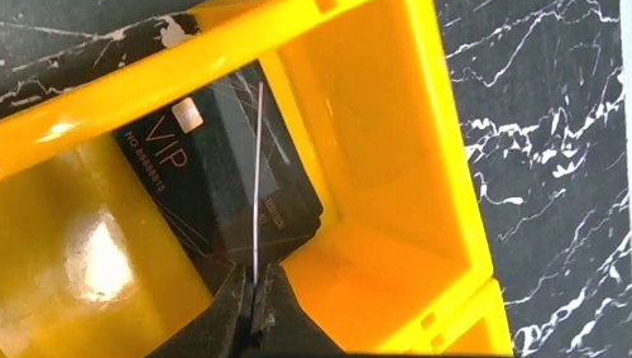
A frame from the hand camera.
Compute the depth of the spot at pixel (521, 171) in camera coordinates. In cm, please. around 33.1 cm
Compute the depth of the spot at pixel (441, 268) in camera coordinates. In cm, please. around 19.2 cm
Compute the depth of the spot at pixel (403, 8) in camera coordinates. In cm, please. around 15.3 cm
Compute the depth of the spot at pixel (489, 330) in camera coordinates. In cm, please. around 20.0 cm
